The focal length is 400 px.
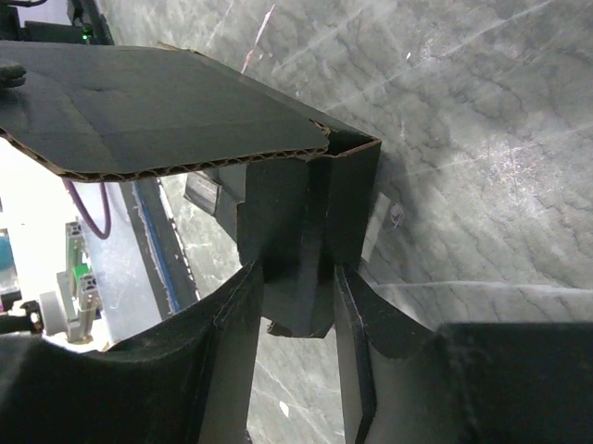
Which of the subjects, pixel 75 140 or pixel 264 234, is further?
pixel 264 234

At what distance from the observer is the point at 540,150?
0.104 m

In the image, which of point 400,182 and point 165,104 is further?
point 400,182

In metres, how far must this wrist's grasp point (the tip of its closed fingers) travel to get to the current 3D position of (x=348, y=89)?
0.074

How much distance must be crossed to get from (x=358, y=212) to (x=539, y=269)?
6.1 cm

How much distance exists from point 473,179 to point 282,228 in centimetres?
6.5

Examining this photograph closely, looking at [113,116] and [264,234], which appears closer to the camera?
[113,116]

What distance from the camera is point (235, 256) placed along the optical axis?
0.873 ft

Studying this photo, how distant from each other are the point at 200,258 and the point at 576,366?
305 mm

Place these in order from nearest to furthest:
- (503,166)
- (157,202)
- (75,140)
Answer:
(75,140)
(503,166)
(157,202)

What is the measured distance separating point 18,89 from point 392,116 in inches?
4.43

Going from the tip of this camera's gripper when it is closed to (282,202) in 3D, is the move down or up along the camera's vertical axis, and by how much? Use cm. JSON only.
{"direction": "up", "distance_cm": 2.5}

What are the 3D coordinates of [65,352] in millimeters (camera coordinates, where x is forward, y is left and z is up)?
(37, 21, -12)

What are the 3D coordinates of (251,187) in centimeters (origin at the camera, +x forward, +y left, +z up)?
(14.2, 1.6, 1.2)

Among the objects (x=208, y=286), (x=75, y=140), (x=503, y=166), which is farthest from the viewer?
(x=208, y=286)

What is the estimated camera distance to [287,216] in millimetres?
139

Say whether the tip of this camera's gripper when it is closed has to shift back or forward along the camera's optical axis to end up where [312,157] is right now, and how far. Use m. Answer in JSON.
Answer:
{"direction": "back", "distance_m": 0.024}

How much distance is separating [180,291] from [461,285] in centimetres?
29.4

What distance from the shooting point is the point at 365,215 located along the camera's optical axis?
0.151 m

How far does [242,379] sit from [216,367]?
0.030 meters

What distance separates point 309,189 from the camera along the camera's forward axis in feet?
0.430

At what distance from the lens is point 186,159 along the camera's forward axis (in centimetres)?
9.2

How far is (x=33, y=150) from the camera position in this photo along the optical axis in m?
0.080

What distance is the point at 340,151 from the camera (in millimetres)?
133

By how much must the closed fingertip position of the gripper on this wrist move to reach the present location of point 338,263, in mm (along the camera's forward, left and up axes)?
(2, -15, 2)

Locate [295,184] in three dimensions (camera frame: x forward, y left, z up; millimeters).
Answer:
(133, 0, 12)

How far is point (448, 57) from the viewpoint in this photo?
121 millimetres
